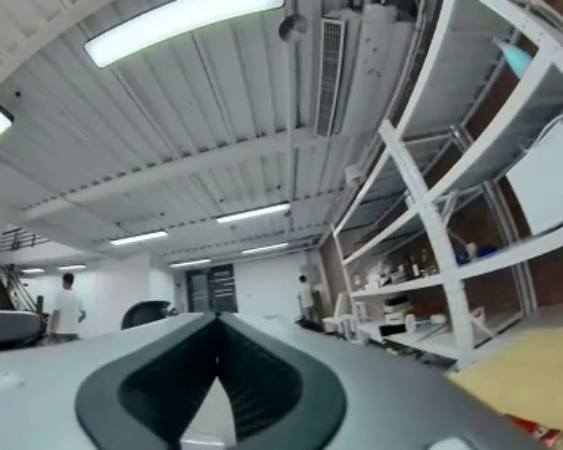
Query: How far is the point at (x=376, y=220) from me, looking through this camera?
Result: ~305.2 cm
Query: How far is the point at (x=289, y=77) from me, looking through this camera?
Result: ~164.3 cm
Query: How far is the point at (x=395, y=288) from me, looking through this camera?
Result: ~170.8 cm
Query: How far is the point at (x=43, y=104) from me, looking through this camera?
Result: ~106.4 cm
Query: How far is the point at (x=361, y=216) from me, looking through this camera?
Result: ~263.1 cm
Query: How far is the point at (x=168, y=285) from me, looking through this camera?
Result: ~539.9 cm
